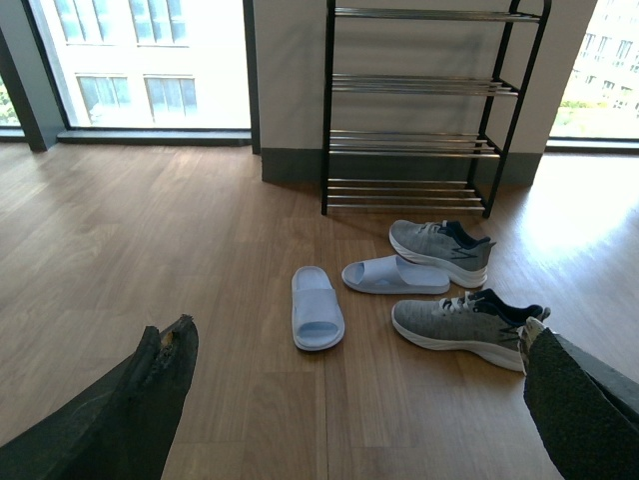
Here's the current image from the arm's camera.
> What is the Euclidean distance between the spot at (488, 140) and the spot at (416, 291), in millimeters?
712 mm.
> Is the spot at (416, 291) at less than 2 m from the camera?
Yes.
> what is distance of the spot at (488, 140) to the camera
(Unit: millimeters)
1304 mm.
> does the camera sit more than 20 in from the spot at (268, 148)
Yes.
